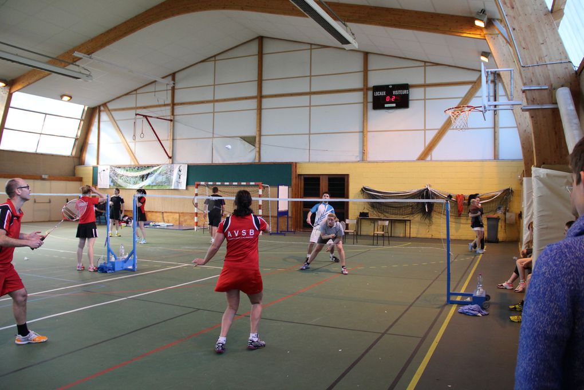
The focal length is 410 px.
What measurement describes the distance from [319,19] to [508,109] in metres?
6.09

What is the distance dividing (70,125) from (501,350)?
27.6m

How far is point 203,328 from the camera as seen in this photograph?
226 inches

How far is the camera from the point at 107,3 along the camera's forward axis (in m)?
16.8

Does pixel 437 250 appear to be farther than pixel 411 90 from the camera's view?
No

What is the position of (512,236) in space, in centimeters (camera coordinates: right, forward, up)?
(916, 1712, -172)

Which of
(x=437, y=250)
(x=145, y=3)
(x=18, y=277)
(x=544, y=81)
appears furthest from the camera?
(x=145, y=3)

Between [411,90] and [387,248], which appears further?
[411,90]

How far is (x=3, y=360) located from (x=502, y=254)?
1327cm

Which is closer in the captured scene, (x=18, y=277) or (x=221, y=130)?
(x=18, y=277)

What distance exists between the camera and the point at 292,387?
3.97 metres

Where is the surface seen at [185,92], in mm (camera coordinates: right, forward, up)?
(-6149, 23750, 5885)

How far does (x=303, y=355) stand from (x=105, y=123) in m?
25.5

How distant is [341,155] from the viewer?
20.0m

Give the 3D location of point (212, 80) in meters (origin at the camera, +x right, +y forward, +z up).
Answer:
(-4.44, 23.09, 6.43)

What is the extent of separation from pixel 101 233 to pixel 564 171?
17592 millimetres

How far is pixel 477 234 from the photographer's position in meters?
13.9

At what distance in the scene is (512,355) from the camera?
4.84 metres

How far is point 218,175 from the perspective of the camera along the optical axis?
2233 cm

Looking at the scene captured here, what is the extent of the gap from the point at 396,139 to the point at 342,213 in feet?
13.9

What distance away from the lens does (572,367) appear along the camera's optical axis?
1192 millimetres

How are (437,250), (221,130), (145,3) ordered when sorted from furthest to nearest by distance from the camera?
(221,130), (145,3), (437,250)

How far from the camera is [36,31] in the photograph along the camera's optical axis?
690 inches
